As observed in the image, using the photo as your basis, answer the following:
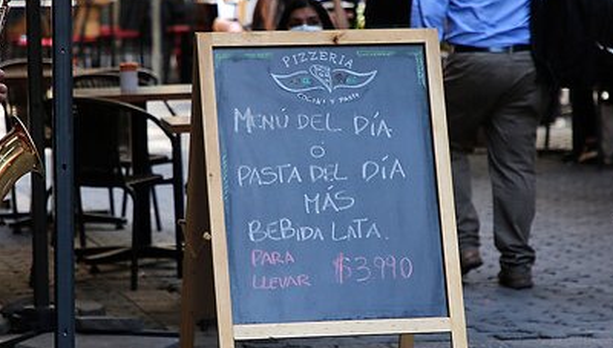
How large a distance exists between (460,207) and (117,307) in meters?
1.88

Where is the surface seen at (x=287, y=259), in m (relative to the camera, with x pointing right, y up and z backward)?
(-0.06, -0.29, -6.33)

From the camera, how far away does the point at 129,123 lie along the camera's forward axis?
1002cm

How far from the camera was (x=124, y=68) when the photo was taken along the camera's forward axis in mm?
9648

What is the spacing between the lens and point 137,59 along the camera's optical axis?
23.6m

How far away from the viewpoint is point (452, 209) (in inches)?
253

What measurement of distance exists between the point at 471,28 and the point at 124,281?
7.33ft

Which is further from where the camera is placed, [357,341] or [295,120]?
[357,341]

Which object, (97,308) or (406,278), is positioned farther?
(97,308)

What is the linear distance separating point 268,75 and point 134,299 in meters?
2.92

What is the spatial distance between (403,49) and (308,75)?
362 mm

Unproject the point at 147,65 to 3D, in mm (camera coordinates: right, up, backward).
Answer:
(-1915, 1314, -22545)

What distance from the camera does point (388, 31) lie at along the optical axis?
6617mm

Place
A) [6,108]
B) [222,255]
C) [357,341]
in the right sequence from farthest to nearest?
[6,108], [357,341], [222,255]

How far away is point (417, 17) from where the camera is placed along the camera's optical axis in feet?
30.6

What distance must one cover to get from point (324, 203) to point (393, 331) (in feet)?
1.65

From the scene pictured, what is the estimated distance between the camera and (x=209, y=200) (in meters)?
6.28

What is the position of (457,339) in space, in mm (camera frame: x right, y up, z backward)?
(510, -560, -6335)

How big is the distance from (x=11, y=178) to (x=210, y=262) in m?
1.56

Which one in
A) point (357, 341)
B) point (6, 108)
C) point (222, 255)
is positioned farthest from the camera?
point (6, 108)

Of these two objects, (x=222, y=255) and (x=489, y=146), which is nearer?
(x=222, y=255)

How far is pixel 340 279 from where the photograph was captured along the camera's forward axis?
6.36 m

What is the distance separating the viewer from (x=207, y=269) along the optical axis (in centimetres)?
653
